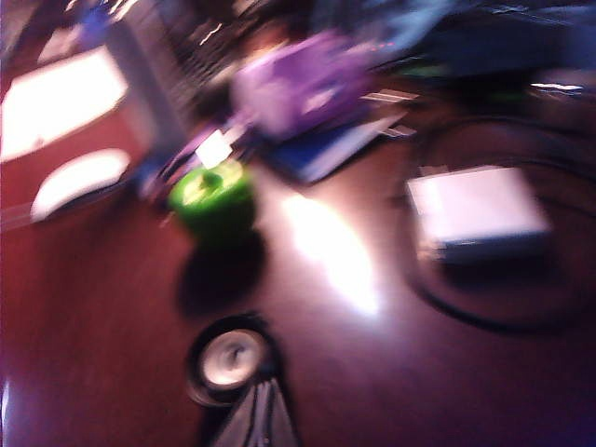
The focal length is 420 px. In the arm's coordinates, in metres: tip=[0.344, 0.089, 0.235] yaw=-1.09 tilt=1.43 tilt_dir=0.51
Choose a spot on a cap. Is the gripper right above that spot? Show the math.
Cap: pixel (230, 362)
Where the gripper would land: below the picture
Gap right in the picture ≈ -0.067 m
Gap up in the picture ≈ 0.100 m
Picture right, in the arm's axes = (cos(yaw), sin(yaw)) = (cos(-1.09), sin(-1.09)) = (0.462, -0.887)
Picture up, in the arm's axes = (-sin(yaw), cos(yaw)) = (0.887, 0.462)
Move = gap right * picture right + gap up * picture up = -0.067 * (0.462, -0.887) + 0.100 * (0.887, 0.462) = (0.058, 0.106) m
Goal = tip + move = (0.344, 0.089) + (0.058, 0.106) = (0.402, 0.195) m
Distance to move = sqrt(0.058^2 + 0.106^2) = 0.121 m
Lined up (within 0.02 m)? 0.121 >= 0.02, so no
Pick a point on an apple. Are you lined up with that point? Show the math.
Apple: pixel (212, 196)
Where the gripper would land: below the picture
Gap right in the picture ≈ -0.095 m
Gap up in the picture ≈ 0.237 m
Picture right, in the arm's axes = (cos(yaw), sin(yaw)) = (cos(-1.09), sin(-1.09)) = (0.462, -0.887)
Picture up, in the arm's axes = (-sin(yaw), cos(yaw)) = (0.887, 0.462)
Move = gap right * picture right + gap up * picture up = -0.095 * (0.462, -0.887) + 0.237 * (0.887, 0.462) = (0.166, 0.194) m
Goal = tip + move = (0.344, 0.089) + (0.166, 0.194) = (0.510, 0.283) m
Distance to move = sqrt(0.166^2 + 0.194^2) = 0.255 m
Lined up (within 0.02 m)? 0.255 >= 0.02, so no
